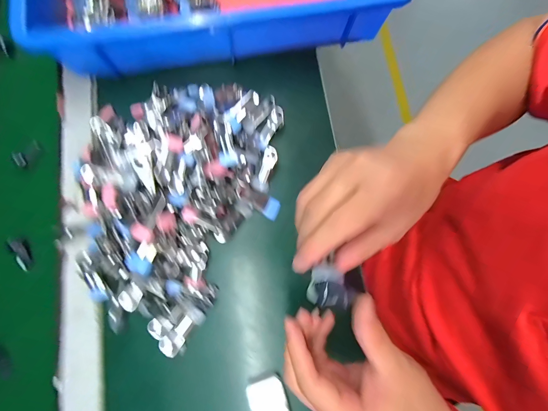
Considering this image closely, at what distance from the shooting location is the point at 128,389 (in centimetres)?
34.0

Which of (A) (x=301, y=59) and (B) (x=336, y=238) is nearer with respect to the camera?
(B) (x=336, y=238)

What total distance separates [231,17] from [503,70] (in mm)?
276

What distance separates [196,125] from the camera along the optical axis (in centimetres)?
32.7

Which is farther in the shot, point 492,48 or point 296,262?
point 492,48

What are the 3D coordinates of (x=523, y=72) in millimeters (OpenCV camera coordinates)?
(229, -122, 249)

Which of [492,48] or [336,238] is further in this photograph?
[492,48]

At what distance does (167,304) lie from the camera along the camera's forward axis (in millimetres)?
291

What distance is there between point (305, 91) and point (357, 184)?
0.829 feet

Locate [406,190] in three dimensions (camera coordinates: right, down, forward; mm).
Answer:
(87, -10, 177)

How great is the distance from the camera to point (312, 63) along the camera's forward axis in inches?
15.08

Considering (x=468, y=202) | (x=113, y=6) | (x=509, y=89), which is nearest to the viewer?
(x=509, y=89)

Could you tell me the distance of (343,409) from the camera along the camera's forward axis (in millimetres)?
186

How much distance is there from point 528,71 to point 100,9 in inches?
18.79

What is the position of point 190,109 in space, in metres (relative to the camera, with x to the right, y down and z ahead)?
(-0.101, -0.115, 0.326)

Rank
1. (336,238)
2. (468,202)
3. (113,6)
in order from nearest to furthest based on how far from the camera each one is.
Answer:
(336,238) → (468,202) → (113,6)

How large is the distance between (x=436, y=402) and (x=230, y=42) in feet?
1.330

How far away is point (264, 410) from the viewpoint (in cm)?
27.6

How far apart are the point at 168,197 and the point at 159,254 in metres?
0.063

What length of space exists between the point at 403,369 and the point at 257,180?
231 mm

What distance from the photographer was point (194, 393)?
0.469 metres

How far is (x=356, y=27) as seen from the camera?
1.129 ft

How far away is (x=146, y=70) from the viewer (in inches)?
13.90
